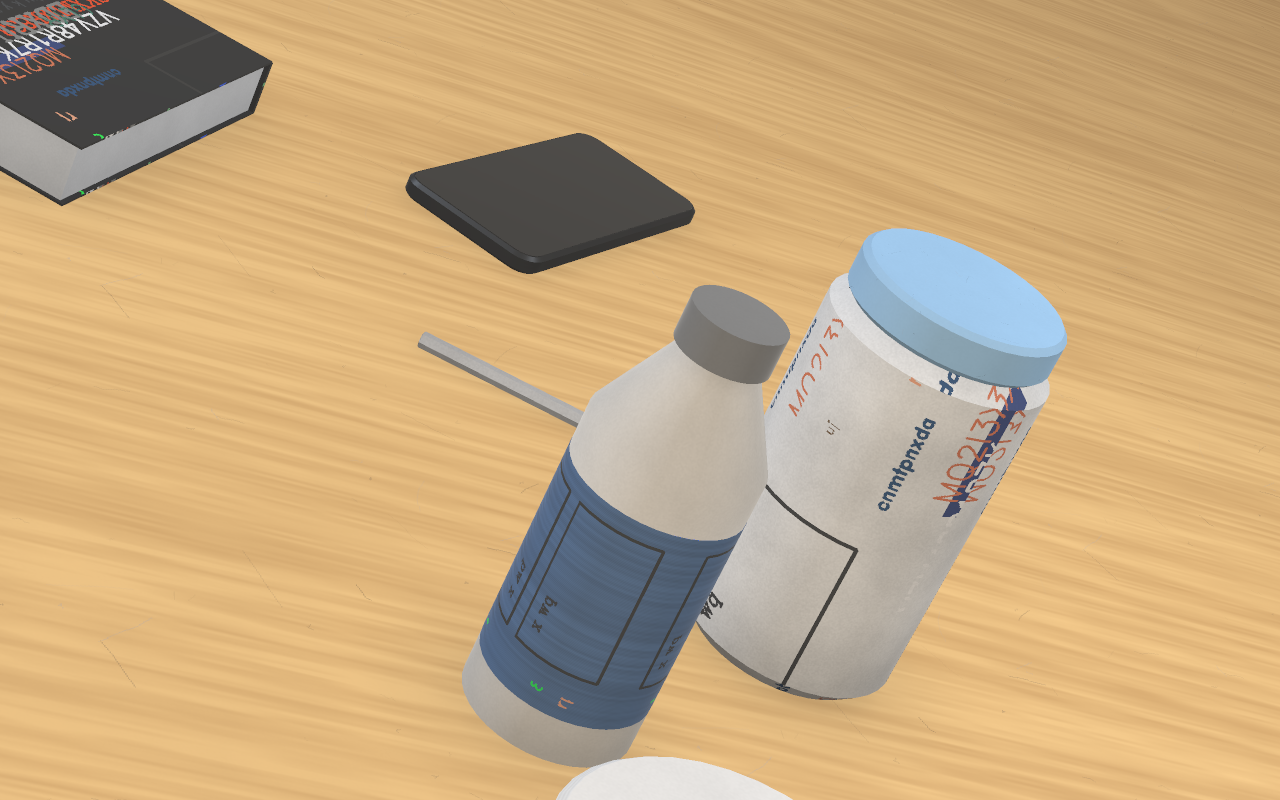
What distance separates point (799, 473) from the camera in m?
0.802

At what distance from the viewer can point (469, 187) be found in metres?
1.049

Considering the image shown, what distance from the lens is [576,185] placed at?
1096mm

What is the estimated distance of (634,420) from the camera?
0.709 metres

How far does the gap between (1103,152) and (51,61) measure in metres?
0.714

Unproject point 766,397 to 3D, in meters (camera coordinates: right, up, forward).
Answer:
(0.050, 0.001, 1.016)

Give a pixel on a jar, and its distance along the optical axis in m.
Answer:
(881, 461), 0.787 m

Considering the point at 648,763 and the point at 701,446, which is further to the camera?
the point at 701,446

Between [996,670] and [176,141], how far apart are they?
37.3 cm

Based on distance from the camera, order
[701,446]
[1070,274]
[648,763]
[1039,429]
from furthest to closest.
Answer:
[1070,274] → [1039,429] → [701,446] → [648,763]

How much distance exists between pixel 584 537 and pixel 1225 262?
76.2 centimetres

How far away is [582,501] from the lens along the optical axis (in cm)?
71.8

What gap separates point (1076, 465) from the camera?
1083 mm

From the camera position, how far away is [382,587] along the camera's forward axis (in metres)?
0.790

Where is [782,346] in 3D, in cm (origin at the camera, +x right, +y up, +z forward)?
(3.9, 1.5, 70.6)

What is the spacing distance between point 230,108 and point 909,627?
1.213ft

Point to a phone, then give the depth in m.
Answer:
(550, 201), 1.070 m

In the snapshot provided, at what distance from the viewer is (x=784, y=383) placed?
81.8 cm

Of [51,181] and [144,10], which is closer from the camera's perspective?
[51,181]
